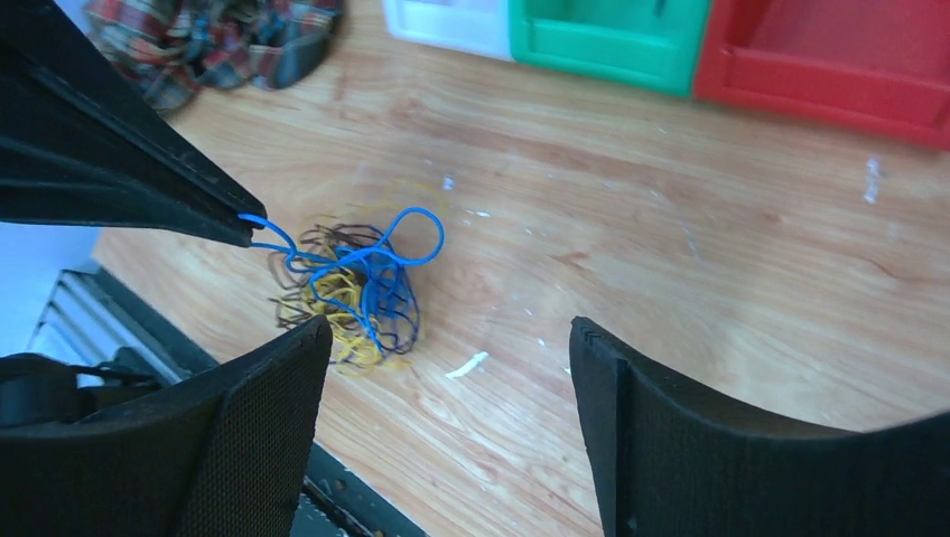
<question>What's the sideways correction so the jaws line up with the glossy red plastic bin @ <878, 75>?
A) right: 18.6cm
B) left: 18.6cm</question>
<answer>A) right: 18.6cm</answer>
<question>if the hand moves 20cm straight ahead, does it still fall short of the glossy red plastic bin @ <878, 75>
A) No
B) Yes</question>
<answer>A) No</answer>
